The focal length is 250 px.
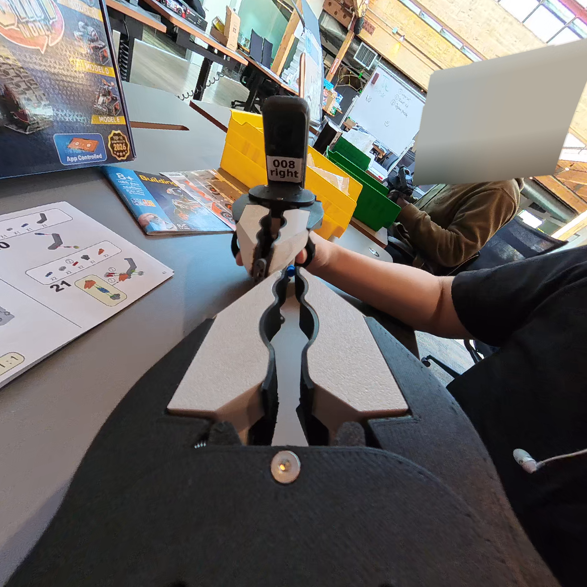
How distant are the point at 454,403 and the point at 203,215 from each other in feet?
1.194

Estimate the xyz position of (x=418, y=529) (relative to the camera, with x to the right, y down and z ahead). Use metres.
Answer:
(0.021, 0.040, 0.042)

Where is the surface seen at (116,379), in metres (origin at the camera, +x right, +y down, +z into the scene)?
(-0.123, 0.059, 0.172)

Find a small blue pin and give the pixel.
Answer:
(289, 270)

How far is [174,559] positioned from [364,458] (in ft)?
0.119

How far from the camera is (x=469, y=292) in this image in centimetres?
36.0

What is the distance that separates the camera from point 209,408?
6.5 cm

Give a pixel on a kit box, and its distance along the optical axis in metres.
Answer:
(57, 84), 0.221 metres

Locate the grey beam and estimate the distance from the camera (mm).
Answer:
(260, 266), 175 mm

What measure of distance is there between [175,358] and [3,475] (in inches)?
5.16

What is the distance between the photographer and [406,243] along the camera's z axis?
1029 millimetres

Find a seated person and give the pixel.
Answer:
[462,220]

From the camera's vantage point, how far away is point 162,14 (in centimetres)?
172.8

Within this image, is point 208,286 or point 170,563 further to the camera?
point 208,286

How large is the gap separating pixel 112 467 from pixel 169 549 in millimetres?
24

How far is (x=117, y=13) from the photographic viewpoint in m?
1.431

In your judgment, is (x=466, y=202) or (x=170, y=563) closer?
(x=170, y=563)

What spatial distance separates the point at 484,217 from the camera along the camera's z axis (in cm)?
84.8

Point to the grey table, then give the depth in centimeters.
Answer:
(76, 429), 14.5 centimeters

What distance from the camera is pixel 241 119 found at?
1.579ft

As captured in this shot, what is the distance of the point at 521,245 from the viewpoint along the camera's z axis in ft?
3.514

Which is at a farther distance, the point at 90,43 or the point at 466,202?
the point at 466,202
